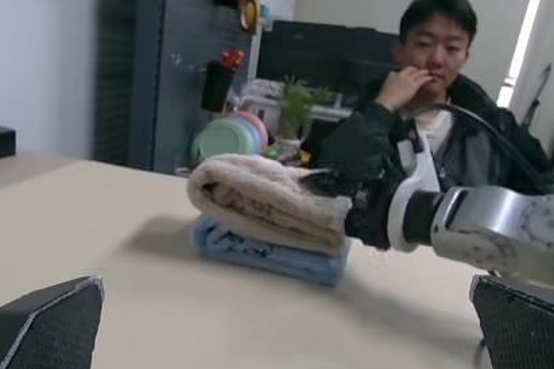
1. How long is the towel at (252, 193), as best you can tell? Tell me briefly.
Judging from the image, the towel at (252, 193) is about 142 millimetres long.
